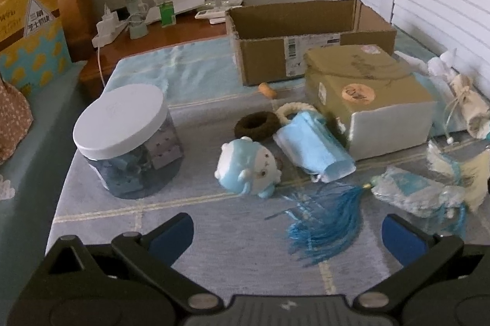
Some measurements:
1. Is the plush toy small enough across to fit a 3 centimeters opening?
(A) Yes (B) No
B
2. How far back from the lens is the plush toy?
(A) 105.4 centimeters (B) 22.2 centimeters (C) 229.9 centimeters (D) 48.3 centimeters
B
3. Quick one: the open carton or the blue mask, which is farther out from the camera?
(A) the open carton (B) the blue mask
A
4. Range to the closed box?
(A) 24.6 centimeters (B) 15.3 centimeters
A
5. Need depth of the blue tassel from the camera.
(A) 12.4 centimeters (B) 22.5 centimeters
B
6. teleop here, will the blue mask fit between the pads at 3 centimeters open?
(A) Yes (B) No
B
